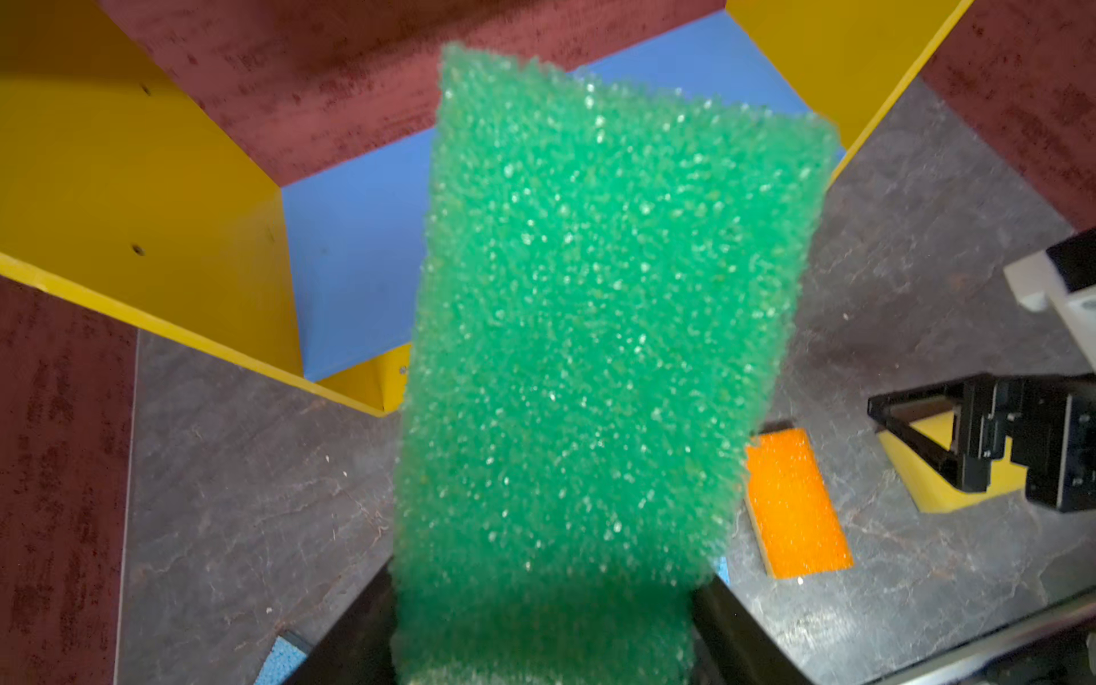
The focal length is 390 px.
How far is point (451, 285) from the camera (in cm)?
6.1
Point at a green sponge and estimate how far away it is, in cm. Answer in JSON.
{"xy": [625, 210], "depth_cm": 5.8}
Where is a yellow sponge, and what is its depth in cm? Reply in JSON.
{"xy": [938, 498], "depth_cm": 33.6}
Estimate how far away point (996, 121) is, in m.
0.504
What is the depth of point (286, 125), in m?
0.512
